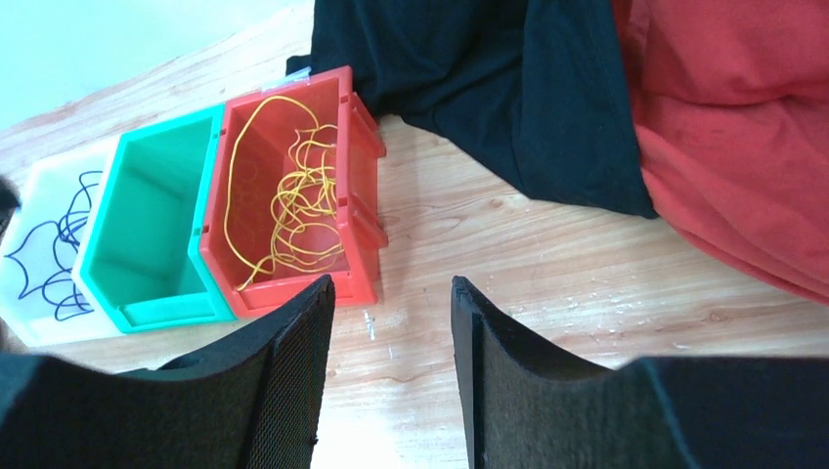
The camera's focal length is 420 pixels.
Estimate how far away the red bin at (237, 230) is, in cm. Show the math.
True size ≈ 12.8 cm
Edge pixels: (210, 194), (376, 189)
Size in pixels = √((376 − 210)² + (194 − 189)²) = 166 px
Distance = focal length × true size ÷ size in pixels = 420 × 12.8 ÷ 166 = 32.4 cm
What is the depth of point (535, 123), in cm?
28.0
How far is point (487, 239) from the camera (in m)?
0.322
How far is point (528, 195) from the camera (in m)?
0.318
